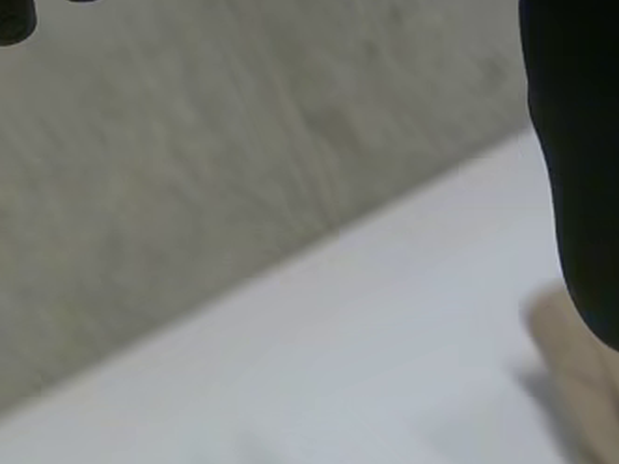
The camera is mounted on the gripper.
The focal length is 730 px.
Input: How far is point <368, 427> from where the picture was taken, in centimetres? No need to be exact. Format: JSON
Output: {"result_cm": 44}
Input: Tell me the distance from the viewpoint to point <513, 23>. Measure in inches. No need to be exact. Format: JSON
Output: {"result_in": 30}
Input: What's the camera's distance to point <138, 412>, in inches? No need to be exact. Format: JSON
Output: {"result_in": 22}
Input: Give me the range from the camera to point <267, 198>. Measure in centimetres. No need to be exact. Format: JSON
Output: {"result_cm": 71}
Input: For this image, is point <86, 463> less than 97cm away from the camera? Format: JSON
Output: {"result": true}
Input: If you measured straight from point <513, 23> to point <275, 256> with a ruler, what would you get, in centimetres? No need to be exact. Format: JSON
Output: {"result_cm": 34}
